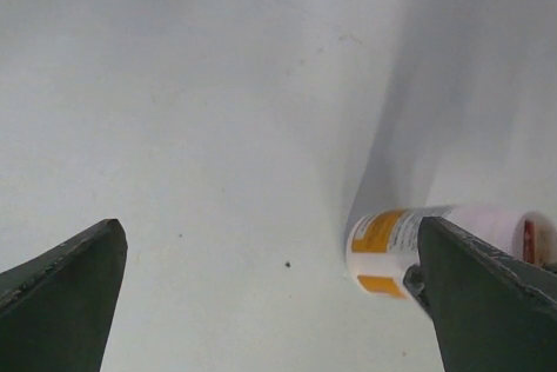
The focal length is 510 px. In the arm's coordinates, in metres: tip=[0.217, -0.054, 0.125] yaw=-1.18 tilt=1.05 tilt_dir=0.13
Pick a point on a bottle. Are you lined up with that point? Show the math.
Bottle: at (386, 245)
Where the gripper would land, going straight down: (179, 233)
Offset right in the image ≈ 0.101 m
Offset up in the image ≈ -0.007 m
Image right, in the arm's axes = (cos(yaw), sin(yaw)) = (cos(-1.18), sin(-1.18)) = (0.381, -0.925)
Image up, in the arm's axes = (-sin(yaw), cos(yaw)) = (0.925, 0.381)
Move = offset right · image right + offset up · image up = 0.101 · (0.381, -0.925) + (-0.007) · (0.925, 0.381) = (0.032, -0.096) m
Goal = tip + move = (0.217, -0.054) + (0.032, -0.096) = (0.249, -0.150) m
Distance to move = √(0.032² + (-0.096)²) = 0.101 m
Lined up (within 0.02 m)? 0.101 ≥ 0.02, so no
